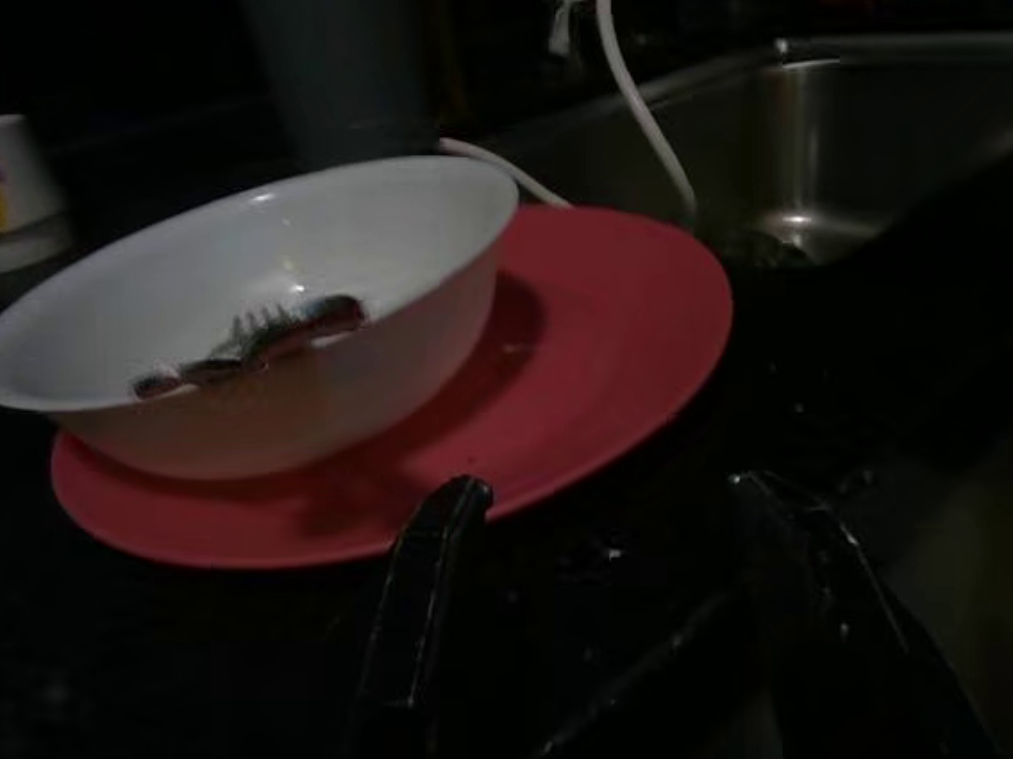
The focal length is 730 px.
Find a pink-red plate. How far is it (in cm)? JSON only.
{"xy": [611, 318], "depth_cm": 24.6}
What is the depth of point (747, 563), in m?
0.102
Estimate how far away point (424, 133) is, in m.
0.547
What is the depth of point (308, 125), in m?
0.508
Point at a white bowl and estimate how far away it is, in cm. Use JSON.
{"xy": [397, 234], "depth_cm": 26.3}
